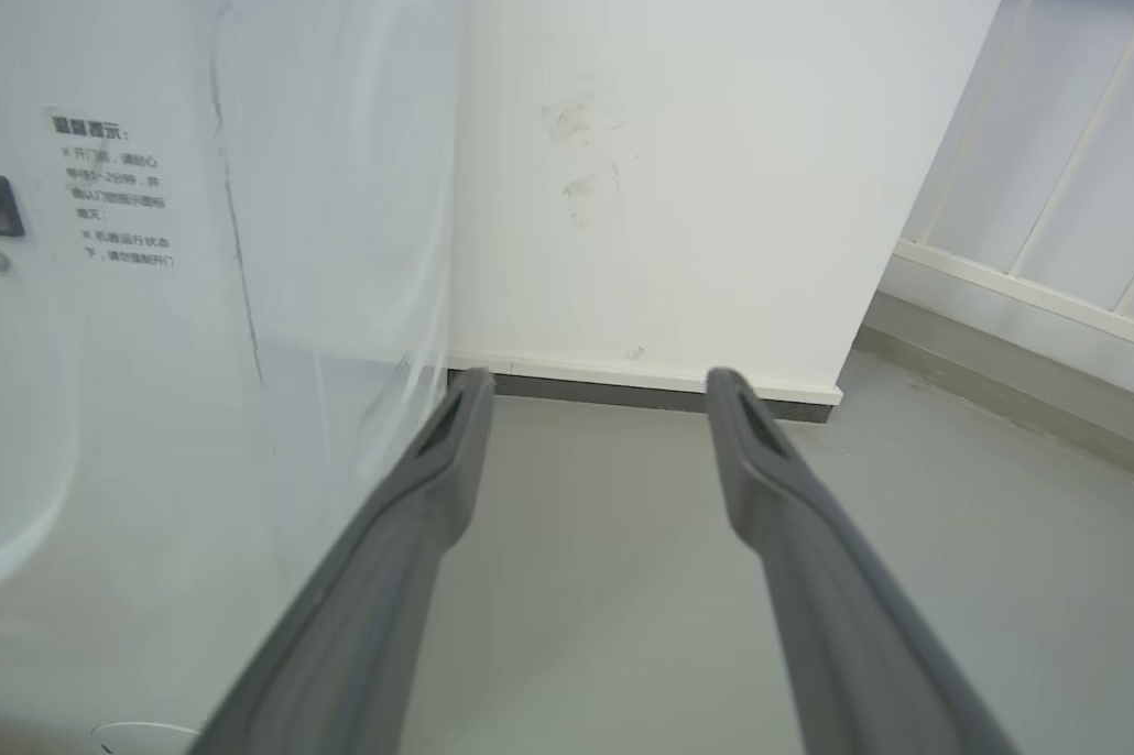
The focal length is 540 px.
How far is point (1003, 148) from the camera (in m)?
1.24
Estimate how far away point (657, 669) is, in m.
0.57
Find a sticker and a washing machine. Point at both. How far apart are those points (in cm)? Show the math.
Sticker: at (117, 197), depth ≈ 17.2 cm
Washing machine: at (171, 123), depth ≈ 16.2 cm
Difference across the image ≈ 3.3 cm
Depth difference = 17.2 - 16.2 = 1.0 cm
Total distance = sqrt(difference across the image^2 + depth difference^2) = sqrt(3.3^2 + 1.0^2) = 3.4 cm
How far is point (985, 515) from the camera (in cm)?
85.6
